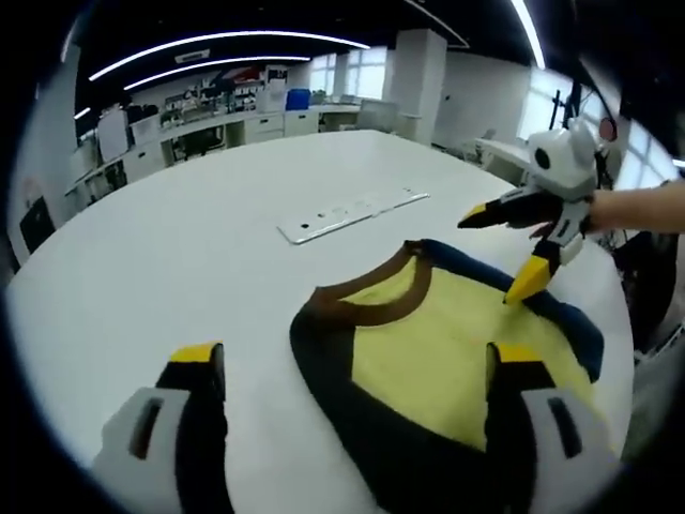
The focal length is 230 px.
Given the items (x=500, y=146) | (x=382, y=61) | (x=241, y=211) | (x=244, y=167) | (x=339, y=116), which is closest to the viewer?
(x=241, y=211)

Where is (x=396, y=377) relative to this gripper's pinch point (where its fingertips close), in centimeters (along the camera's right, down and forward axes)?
(3.6, 4.7, 2.8)

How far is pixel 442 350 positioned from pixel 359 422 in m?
0.098

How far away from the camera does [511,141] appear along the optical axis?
11.087ft

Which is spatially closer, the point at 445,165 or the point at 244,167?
the point at 244,167

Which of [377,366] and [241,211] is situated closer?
[377,366]

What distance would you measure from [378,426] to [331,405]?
1.35 inches

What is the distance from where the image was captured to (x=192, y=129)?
1.485 m

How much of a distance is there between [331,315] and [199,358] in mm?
123

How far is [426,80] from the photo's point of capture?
10.420 ft

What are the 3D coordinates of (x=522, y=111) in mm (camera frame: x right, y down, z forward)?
(3405, -2780, 2866)

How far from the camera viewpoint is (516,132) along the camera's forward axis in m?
3.187

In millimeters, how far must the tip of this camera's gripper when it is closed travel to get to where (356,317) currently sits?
68

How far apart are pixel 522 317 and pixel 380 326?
15.8 cm

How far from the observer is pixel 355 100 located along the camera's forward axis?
4.216 meters

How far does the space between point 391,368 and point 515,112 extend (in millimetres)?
5192

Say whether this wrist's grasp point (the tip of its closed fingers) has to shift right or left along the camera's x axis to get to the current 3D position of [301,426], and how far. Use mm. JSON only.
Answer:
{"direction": "left", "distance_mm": 34}

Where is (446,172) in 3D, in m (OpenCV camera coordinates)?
(0.268, -0.222, 0.575)

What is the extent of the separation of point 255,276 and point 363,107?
2.571 meters

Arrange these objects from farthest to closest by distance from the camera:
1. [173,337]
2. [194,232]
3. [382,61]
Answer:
1. [382,61]
2. [194,232]
3. [173,337]

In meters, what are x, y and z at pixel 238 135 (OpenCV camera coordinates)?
(-1.144, -1.154, 1.829)

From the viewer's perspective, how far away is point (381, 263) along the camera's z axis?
0.853 ft

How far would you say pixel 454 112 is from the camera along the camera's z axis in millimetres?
3973

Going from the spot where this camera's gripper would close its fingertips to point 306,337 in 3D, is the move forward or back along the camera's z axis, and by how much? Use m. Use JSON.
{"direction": "forward", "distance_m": 0.039}

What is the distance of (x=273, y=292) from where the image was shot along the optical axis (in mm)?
213

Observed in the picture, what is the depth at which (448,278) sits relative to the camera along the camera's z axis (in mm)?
240

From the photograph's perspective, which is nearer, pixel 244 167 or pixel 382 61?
pixel 244 167
